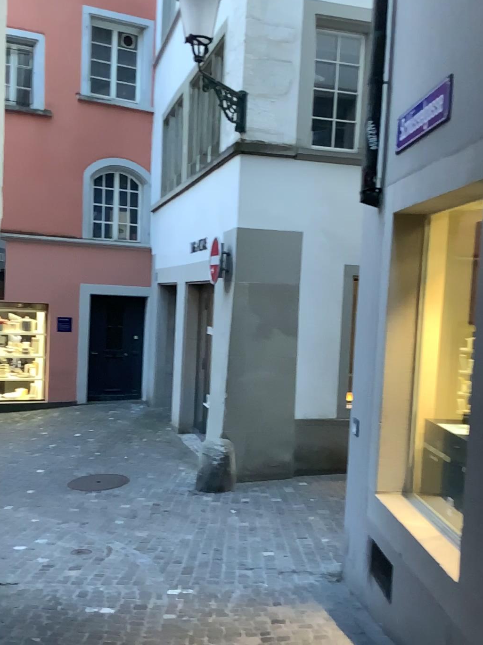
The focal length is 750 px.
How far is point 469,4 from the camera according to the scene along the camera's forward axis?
3373 mm

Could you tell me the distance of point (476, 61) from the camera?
3242 millimetres

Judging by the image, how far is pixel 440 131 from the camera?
3.63m

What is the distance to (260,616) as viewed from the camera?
445cm

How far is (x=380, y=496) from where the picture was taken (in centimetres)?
457

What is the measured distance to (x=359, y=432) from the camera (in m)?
4.76

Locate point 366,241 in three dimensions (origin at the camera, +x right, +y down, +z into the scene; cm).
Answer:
(80, -52, 484)

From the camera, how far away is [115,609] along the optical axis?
4524mm

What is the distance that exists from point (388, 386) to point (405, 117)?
1626mm

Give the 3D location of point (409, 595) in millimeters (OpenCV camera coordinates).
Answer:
(848, 1377, 3747)

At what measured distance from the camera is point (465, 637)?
117 inches

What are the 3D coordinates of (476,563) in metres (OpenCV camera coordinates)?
(0.93, 0.96, 2.95)

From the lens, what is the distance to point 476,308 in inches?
123
